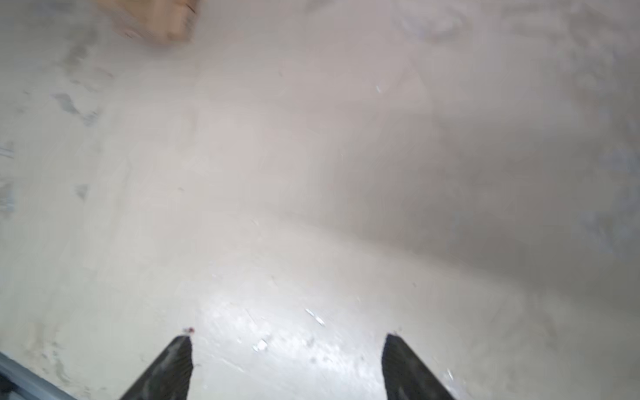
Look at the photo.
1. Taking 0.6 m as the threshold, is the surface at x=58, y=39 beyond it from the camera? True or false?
False.
